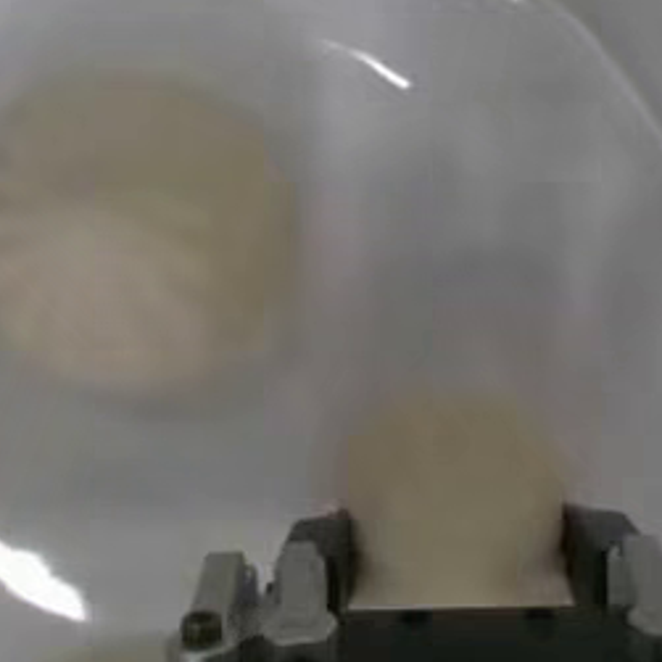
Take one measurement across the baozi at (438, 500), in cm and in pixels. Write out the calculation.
True size ≈ 5.8 cm
Opposite edges: (344, 505), (565, 495)
Size in pixels = √((565 − 344)² + (505 − 495)²) = 221 px
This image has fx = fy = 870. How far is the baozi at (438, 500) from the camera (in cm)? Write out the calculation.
Depth = focal length × true size / size in pixels = 870 × 5.8 / 221 = 22.8 cm
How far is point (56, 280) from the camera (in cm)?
23.2
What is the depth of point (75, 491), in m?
0.23
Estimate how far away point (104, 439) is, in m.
0.24
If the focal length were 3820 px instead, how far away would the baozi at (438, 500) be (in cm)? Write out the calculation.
Depth = focal length × true size / size in pixels = 3820 × 5.8 / 221 = 100.3 cm
